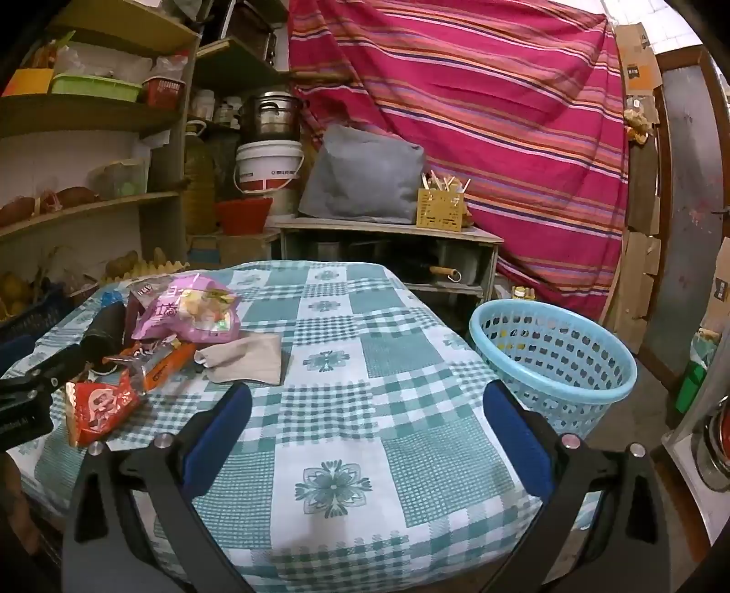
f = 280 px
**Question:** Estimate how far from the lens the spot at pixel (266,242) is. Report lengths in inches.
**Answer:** Roughly 32.3 in from the viewpoint.

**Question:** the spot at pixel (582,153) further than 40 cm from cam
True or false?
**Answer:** True.

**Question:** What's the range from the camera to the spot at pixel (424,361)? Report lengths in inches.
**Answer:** Roughly 11.1 in.

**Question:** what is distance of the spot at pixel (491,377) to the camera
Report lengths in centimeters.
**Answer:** Its depth is about 24.9 cm.

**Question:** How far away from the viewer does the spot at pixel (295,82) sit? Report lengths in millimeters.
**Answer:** Estimated at 1064 mm.

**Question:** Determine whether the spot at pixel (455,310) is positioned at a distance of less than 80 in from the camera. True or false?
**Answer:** True.

